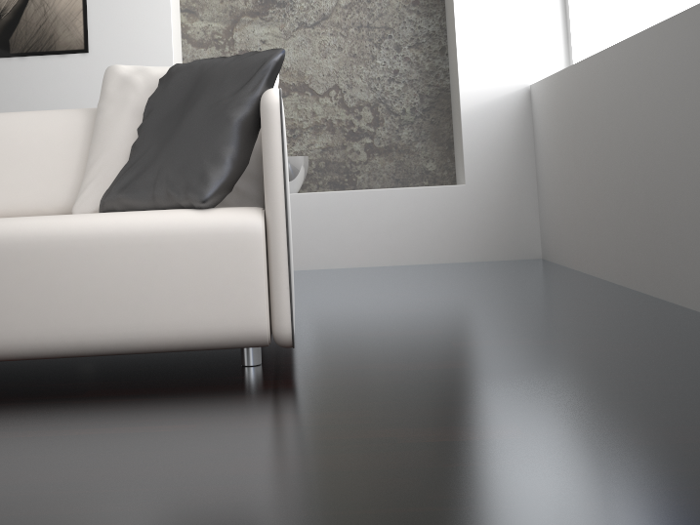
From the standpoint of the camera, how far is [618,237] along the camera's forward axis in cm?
324

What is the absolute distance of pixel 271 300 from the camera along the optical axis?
201 cm

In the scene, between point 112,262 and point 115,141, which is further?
point 115,141

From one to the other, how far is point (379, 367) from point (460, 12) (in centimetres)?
275

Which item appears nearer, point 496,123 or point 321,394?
point 321,394

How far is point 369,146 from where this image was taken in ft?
15.1

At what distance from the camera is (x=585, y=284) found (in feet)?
11.0

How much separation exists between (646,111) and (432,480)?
6.38 feet

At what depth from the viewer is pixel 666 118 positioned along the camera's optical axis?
2685 millimetres

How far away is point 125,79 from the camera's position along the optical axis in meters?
2.53

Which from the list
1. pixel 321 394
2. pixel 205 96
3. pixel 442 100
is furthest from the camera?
pixel 442 100

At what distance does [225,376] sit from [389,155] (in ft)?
9.14

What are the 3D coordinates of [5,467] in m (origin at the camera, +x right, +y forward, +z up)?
(-0.55, 1.40, -0.33)

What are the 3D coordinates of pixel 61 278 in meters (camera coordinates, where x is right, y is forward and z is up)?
(-0.66, 1.95, -0.04)

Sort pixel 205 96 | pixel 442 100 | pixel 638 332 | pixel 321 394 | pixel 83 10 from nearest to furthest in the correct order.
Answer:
pixel 321 394, pixel 205 96, pixel 638 332, pixel 83 10, pixel 442 100

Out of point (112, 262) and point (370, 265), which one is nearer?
point (112, 262)

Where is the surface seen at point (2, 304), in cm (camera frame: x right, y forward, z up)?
(-79, 195, -10)

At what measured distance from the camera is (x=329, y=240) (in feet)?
14.3

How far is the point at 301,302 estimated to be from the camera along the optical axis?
3172mm

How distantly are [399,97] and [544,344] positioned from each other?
2.62 m

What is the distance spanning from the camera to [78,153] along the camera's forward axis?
99.0 inches

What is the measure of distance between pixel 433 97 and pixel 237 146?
2713 millimetres

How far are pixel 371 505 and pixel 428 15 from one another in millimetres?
3769
